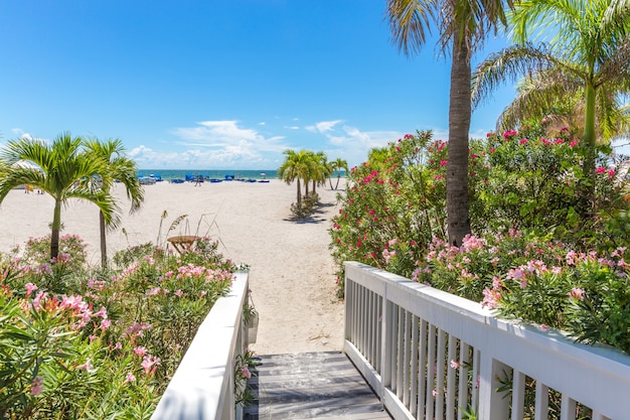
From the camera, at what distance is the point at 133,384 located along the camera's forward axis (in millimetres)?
1370

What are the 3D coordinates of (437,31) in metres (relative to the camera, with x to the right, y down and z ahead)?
(1.34, -1.95, 4.00)

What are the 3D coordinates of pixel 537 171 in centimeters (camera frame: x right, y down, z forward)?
(257, -44, 421)

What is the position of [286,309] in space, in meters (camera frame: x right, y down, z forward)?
(-0.63, 2.20, 8.07)

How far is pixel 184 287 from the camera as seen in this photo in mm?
2564

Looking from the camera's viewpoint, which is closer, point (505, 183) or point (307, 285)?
point (505, 183)

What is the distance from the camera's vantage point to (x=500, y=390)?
64.7 inches

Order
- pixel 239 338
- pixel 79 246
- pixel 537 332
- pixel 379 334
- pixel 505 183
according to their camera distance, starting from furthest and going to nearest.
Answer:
pixel 79 246 → pixel 505 183 → pixel 379 334 → pixel 239 338 → pixel 537 332

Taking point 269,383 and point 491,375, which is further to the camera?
point 269,383

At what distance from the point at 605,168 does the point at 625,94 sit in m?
5.16

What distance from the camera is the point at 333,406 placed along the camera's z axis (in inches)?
118

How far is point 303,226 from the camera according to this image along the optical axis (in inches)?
750

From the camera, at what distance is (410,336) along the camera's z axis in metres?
2.88

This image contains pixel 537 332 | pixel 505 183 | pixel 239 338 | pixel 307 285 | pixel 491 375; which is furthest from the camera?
pixel 307 285

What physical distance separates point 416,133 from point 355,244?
2117mm

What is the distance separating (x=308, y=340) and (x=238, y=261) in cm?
663

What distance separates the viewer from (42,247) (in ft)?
25.1

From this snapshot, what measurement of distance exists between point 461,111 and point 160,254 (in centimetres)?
368

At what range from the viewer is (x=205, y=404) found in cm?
104

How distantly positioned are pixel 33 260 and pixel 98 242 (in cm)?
817

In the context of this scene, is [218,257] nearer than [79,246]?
Yes

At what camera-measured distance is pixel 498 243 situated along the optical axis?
292 centimetres

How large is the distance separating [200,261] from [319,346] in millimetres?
3030
